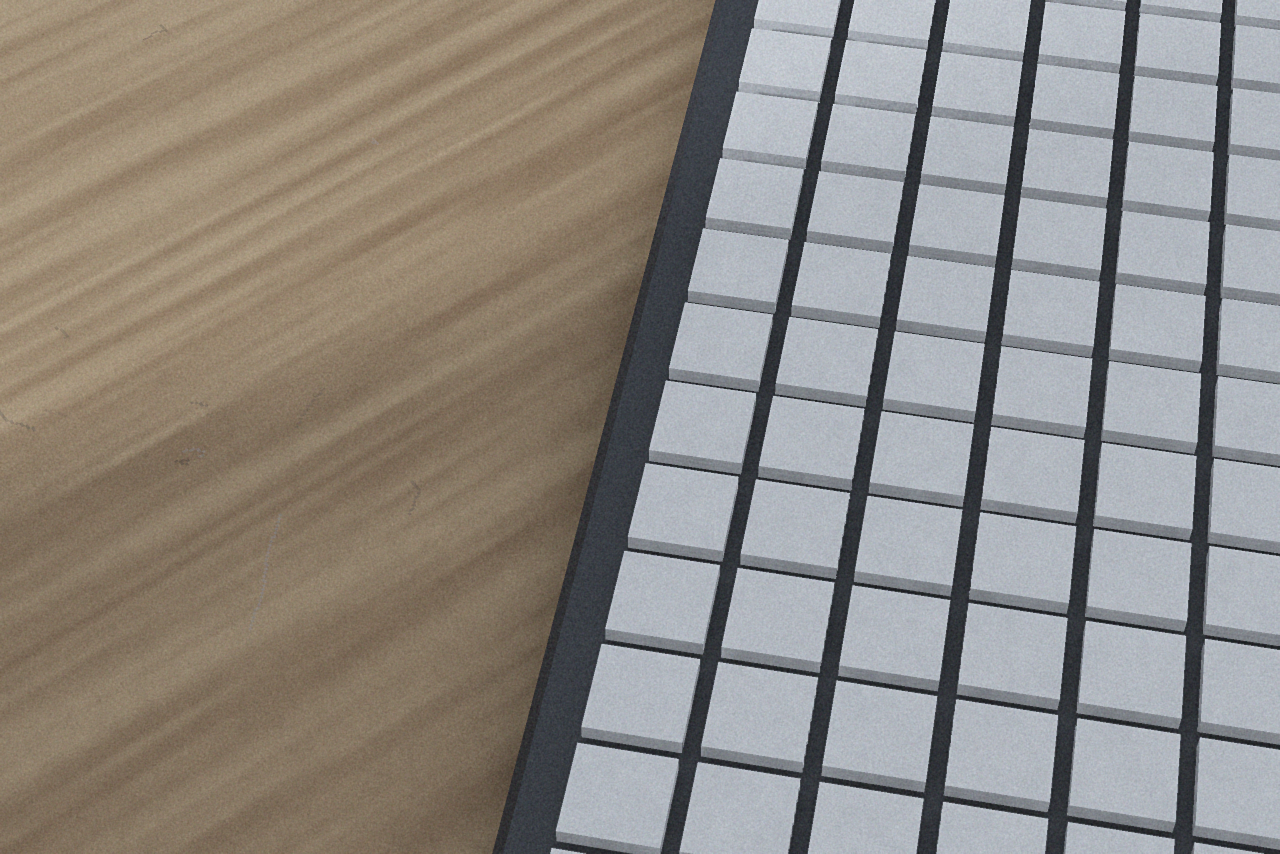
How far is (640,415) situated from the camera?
1.394 ft

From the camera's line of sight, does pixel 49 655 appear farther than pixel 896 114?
No

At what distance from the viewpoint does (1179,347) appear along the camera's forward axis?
1.414 feet

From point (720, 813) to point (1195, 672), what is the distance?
82 mm

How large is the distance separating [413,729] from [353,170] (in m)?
0.133

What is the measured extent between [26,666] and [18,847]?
0.035 meters

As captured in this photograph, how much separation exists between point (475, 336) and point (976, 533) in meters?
0.105

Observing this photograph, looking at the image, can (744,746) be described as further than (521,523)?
No

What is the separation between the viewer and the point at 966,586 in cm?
40.1

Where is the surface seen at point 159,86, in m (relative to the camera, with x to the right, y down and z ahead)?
(-0.099, -0.070, 0.500)

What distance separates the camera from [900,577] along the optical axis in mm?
399

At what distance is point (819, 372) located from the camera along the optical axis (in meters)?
0.427

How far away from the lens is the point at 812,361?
42.9 centimetres

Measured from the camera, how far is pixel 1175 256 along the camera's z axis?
0.445m

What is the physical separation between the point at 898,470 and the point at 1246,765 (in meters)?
0.077

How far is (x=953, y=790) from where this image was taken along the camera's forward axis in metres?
0.374

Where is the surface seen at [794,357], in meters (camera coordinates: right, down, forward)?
(0.027, -0.012, 0.430)

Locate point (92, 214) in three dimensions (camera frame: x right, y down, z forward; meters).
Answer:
(-0.107, -0.042, 0.477)

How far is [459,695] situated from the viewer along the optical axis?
404 millimetres

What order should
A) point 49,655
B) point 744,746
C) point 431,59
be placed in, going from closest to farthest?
1. point 744,746
2. point 49,655
3. point 431,59

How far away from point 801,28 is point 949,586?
5.51 inches

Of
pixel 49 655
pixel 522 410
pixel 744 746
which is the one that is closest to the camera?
pixel 744 746

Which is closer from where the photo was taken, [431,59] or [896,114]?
[896,114]
